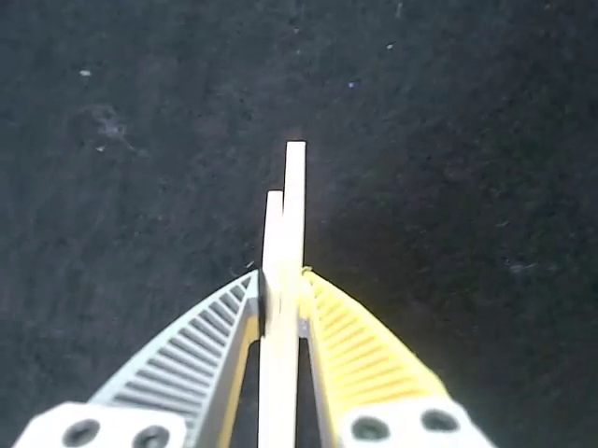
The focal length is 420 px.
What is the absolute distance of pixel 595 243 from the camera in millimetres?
171
